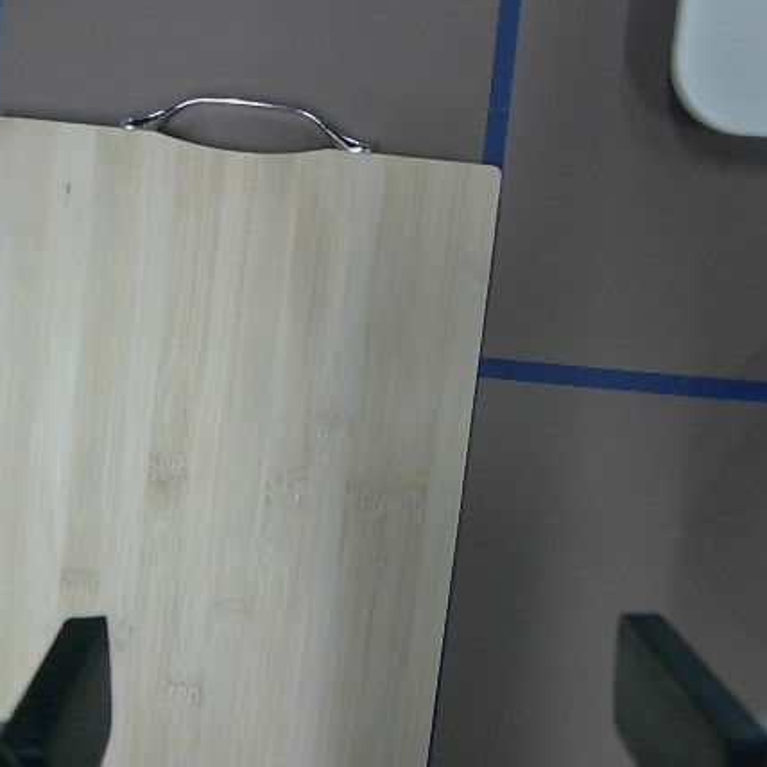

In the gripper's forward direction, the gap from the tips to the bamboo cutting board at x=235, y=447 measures 23.8 cm.
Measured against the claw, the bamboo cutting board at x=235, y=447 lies left.
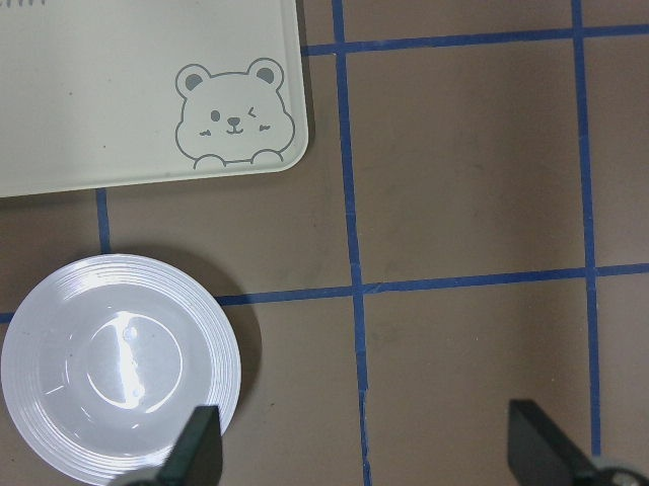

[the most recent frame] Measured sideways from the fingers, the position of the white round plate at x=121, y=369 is 21.7 cm to the left.
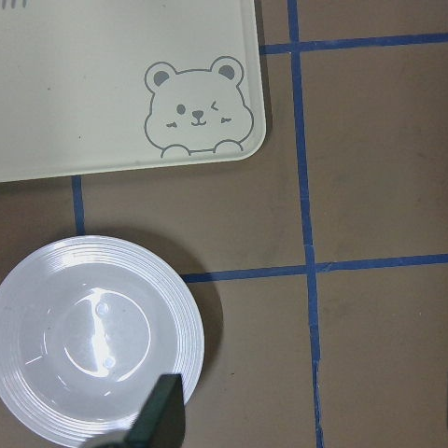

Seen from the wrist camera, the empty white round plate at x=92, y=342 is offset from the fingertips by 21.7 cm to the left.
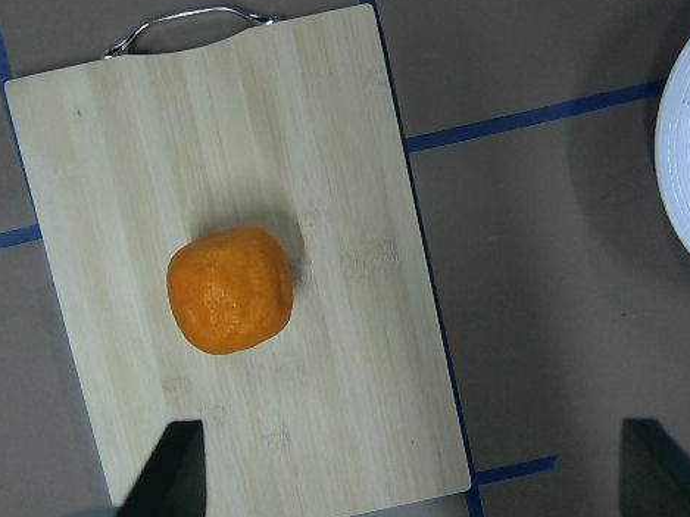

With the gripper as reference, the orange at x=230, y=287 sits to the left.
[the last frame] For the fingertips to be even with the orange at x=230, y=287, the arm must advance 22.0 cm.
